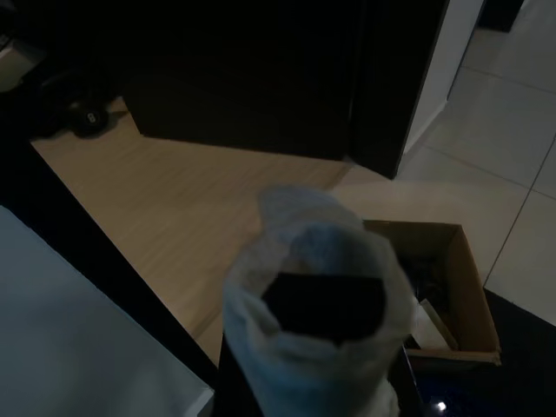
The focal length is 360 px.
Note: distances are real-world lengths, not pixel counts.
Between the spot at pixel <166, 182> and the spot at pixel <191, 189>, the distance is 3.5 inches.
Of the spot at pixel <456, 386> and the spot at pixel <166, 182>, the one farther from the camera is the spot at pixel <166, 182>.
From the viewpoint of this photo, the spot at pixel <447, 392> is 26.1 inches away.
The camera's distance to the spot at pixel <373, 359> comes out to 4.4 inches.
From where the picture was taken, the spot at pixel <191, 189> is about 40.6 inches away.
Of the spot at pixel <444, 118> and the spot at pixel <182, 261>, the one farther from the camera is the spot at pixel <444, 118>.
